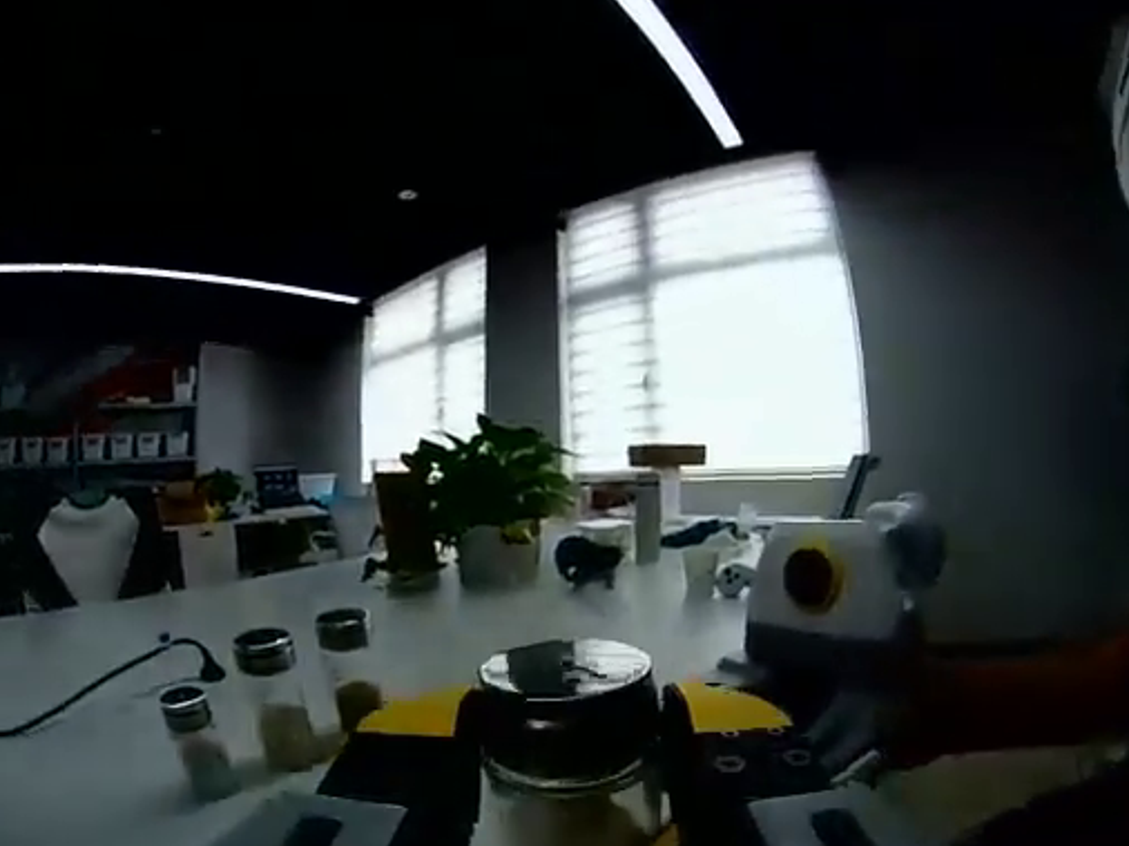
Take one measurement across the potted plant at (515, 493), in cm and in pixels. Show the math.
Real size: about 31.4 cm
Edge pixels: (433, 528), (563, 474)
Apparent size = sqrt((563 - 433)^2 + (528 - 474)^2) = 141 px
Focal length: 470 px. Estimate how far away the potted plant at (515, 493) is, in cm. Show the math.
Distance = focal length * real size / apparent size = 470 * 31.4 / 141 = 104.7 cm
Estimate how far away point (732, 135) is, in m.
1.732
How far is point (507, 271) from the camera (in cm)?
297.0
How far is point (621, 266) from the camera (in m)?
2.568
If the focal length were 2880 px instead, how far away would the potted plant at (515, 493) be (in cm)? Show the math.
Distance = focal length * real size / apparent size = 2880 * 31.4 / 141 = 641.4 cm
